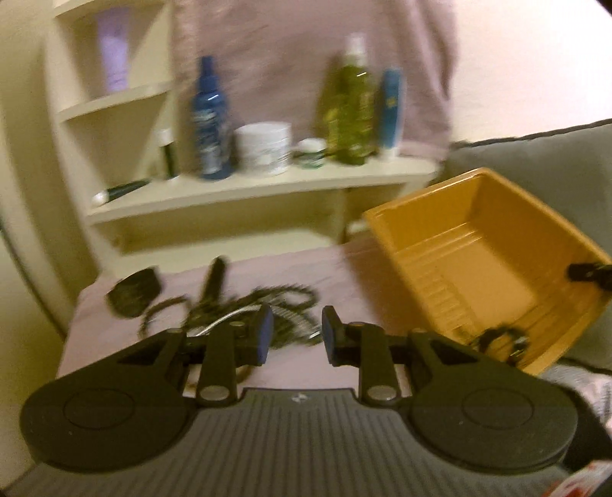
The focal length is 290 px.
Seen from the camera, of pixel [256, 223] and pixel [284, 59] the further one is pixel [256, 223].
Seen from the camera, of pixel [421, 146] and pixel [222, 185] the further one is pixel [421, 146].
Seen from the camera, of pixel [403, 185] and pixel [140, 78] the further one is pixel [403, 185].
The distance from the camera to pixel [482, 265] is 30.7 centimetres.
